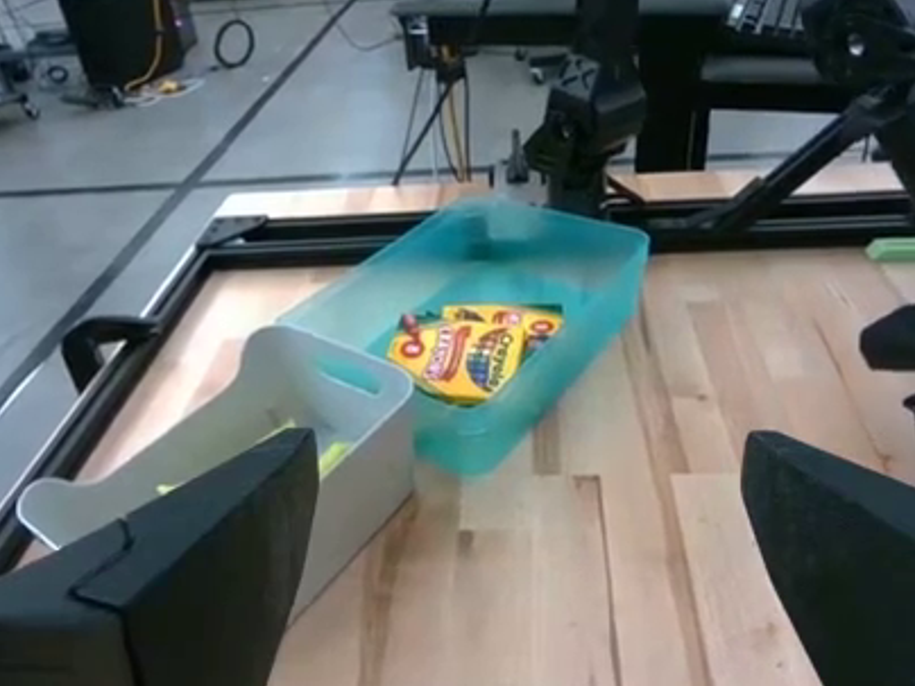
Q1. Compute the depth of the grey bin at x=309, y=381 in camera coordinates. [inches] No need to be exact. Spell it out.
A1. Twenty inches

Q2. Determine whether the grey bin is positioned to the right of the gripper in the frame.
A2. No

